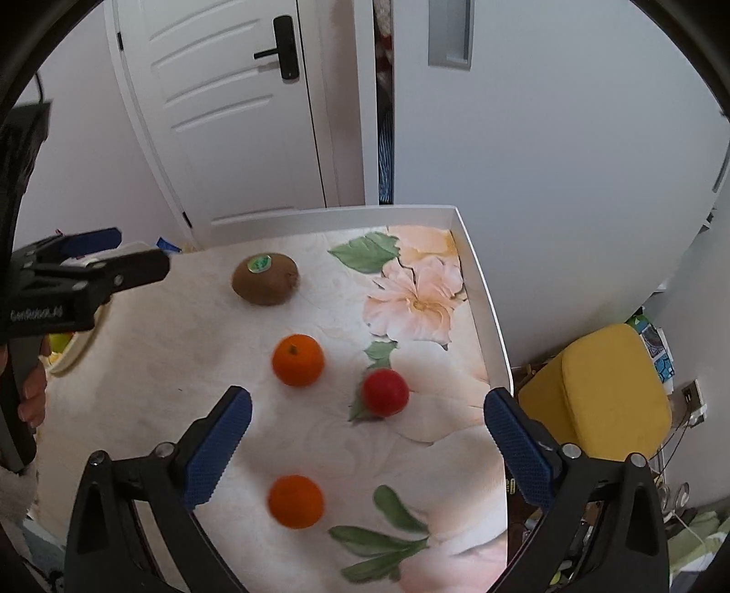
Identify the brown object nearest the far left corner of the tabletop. It is a brown, oval fruit that looks like a kiwi, with a green sticker on it.
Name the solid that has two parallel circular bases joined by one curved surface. A cylinder
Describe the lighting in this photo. Soft, somewhat dim indoor light
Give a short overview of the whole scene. A table with a floral-patterned top holds a few round, fruit-like items, and dark gripper jaws reach in from the bottom. Another gripper device is held by a hand at the left. Behind the table are a white door and a large pale panel, with a yellow padded seat off to the right.
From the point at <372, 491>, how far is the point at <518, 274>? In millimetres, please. They're about 457 mm apart.
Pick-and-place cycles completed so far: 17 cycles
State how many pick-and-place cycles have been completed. 17 cycles have been completed.
